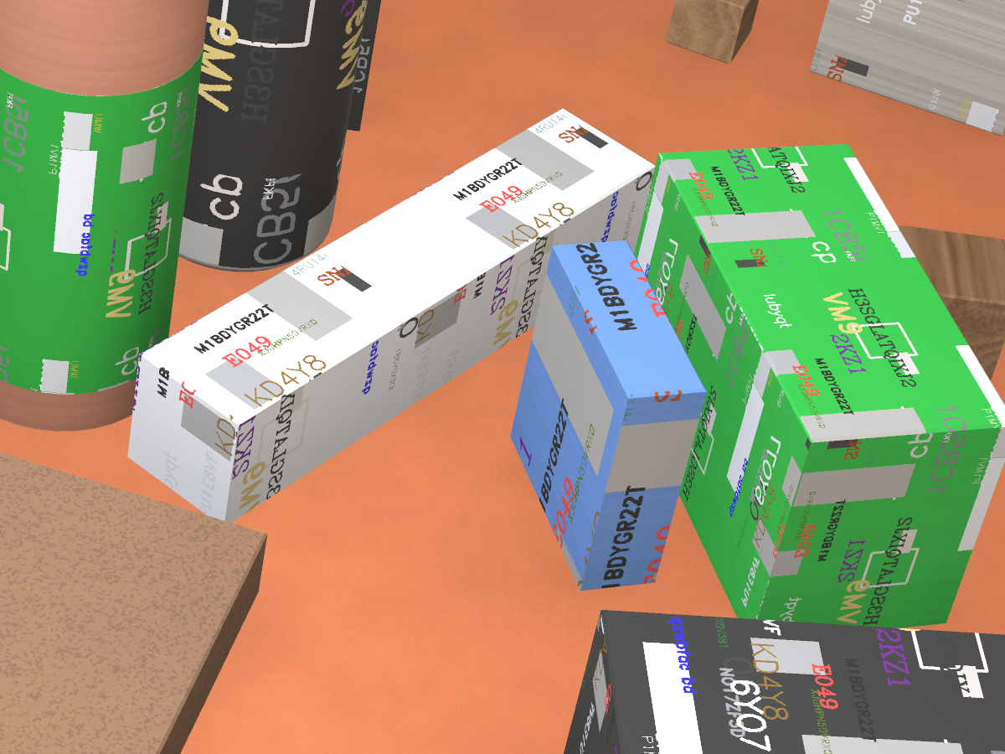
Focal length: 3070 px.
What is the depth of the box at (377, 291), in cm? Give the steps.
Physical size ≈ 5.7 cm
Endpoints: (342, 236), (440, 386)
Size in the image = √((440 − 342)² + (386 − 236)²) = 179 px
Distance from the camera = focal length × physical size / size in the image = 3070 × 5.7 / 179 = 97.8 cm
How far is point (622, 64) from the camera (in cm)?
112.5
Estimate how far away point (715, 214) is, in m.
0.93
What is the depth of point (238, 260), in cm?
98.9
